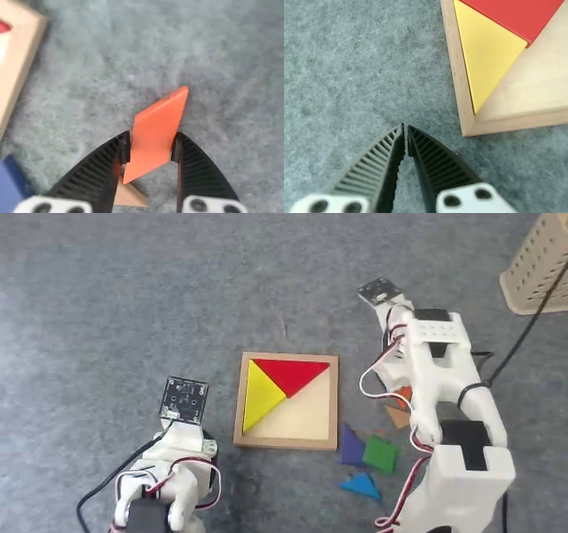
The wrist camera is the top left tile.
> Find the depth of the orange parallelogram at (160, 116). Roughly is fine. Spell it out.
Eleven centimetres
> between the spot at (80, 108) and the spot at (279, 186) which is further from camera
The spot at (279, 186)
> How much larger is the depth of the spot at (214, 130) than that of the spot at (227, 42)? Roughly is fine. Spell it out.
Two centimetres
> Work out how far the spot at (137, 24) is from the camera's viewpoint. Roughly is fine. Spell it out.
Ten centimetres
> Tell me how far into the scene the spot at (127, 44) sits, measured from the camera. Roughly is fine. Spell it out.
Ten centimetres
> Estimate depth: the spot at (175, 128). Roughly is fine. Spell it out.
Eleven centimetres
> What's the distance between the orange parallelogram at (160, 116) and the spot at (137, 24)? Roughly is fine. Spell it out.
Five centimetres
